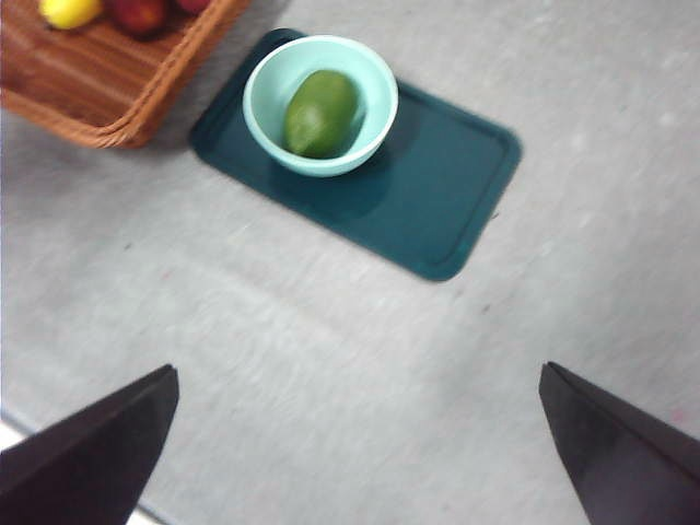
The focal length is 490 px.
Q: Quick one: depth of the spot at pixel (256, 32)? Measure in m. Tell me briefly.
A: Estimated at 0.499 m.
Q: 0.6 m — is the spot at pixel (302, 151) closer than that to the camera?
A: Yep
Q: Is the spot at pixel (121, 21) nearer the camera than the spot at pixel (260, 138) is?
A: Nope
